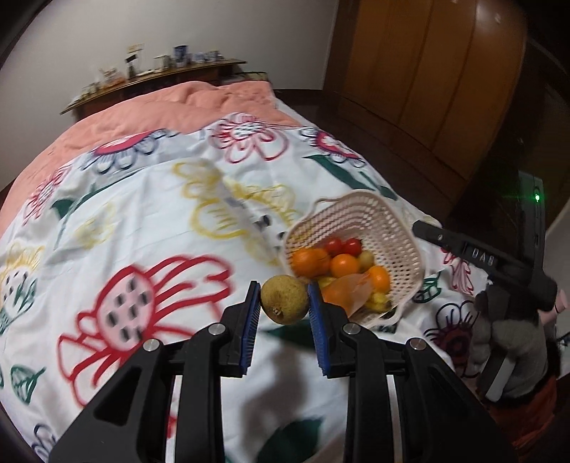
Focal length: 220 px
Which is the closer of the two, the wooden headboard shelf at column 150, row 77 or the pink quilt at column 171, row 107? Should be the pink quilt.
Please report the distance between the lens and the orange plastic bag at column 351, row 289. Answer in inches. Estimated at 8.8 in.
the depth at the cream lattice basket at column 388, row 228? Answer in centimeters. That's 29.4 cm.
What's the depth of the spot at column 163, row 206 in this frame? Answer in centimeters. It's roughly 22.1 cm from the lens.
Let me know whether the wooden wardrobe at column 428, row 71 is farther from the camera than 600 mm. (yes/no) Yes.
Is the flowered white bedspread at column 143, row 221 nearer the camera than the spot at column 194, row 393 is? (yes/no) No.
